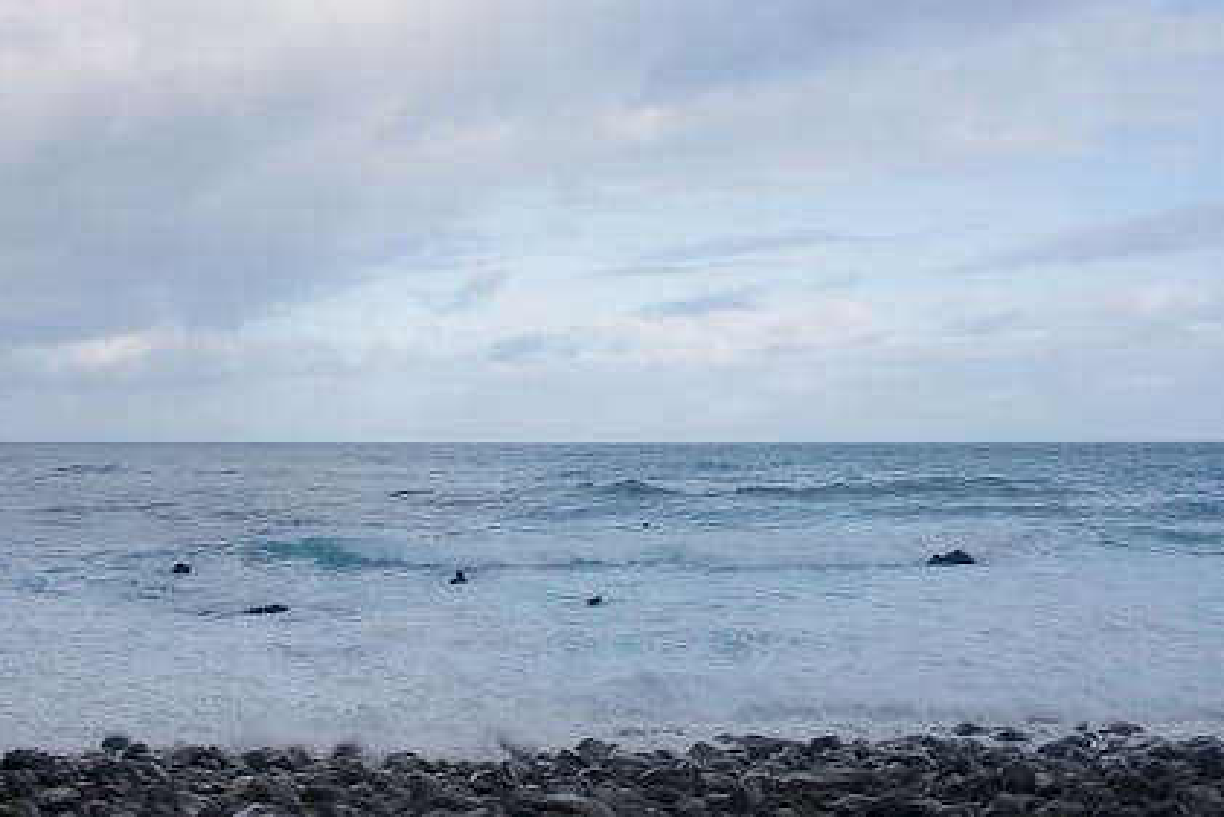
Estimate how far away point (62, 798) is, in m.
8.605
